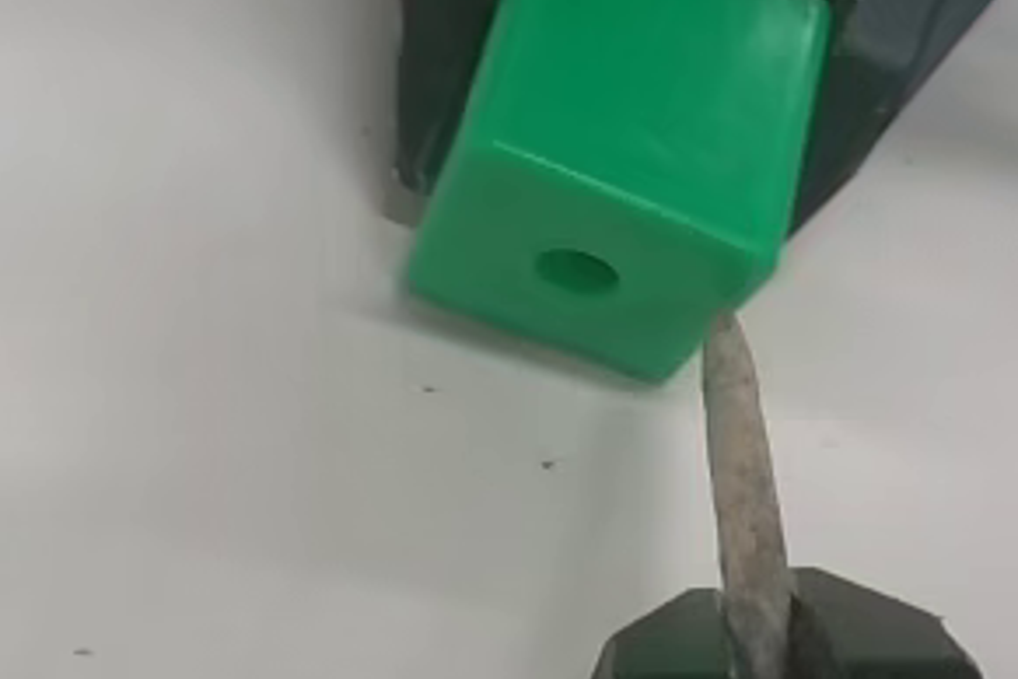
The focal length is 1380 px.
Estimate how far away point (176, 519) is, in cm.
11.9
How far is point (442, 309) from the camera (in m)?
0.132
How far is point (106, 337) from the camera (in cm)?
12.3
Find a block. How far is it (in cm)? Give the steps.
Position in the image: (613, 197)
Endpoints: (473, 86), (790, 197)
Apparent span = √((790 - 473)² + (197 - 86)²) = 336 px
True span ≈ 2.8 cm
Distance = focal length · true span / apparent span = 1380 · 2.8 / 336 = 11.5 cm
